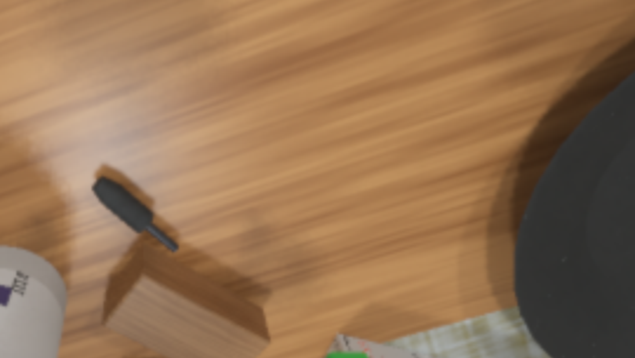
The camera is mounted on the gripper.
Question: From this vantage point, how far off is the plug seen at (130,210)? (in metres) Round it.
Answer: 0.23 metres

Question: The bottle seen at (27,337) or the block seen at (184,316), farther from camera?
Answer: the block

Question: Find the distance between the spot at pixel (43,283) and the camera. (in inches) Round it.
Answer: 9 inches

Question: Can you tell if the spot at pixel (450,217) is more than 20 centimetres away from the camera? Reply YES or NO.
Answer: YES

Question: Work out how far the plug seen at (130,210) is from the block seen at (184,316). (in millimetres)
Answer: 48 millimetres

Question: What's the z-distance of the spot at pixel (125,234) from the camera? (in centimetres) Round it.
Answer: 25 centimetres

